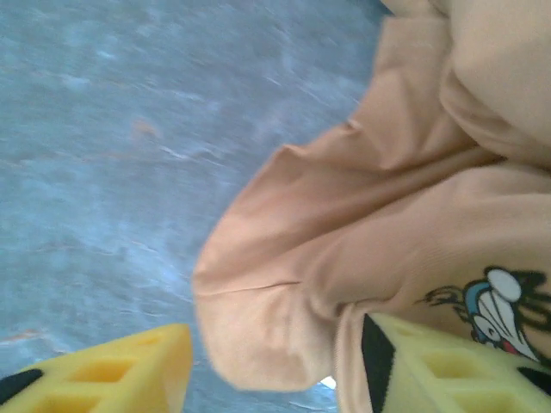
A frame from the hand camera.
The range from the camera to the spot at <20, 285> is 22.5 centimetres.
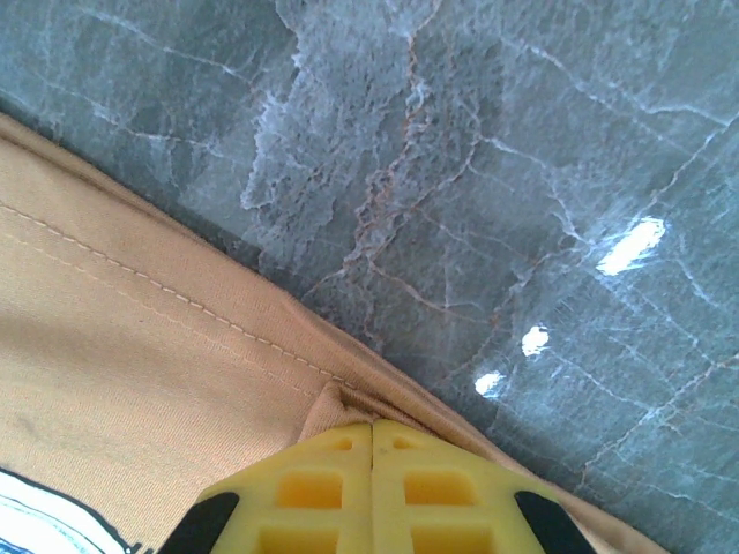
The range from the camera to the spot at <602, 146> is 7.5 centimetres.
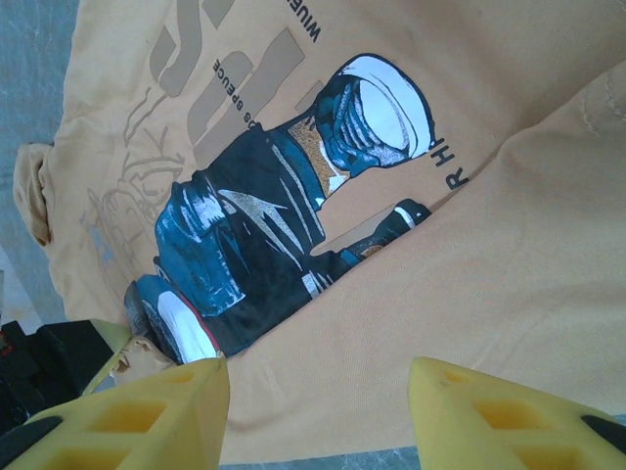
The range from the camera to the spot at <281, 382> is 26.3 centimetres.
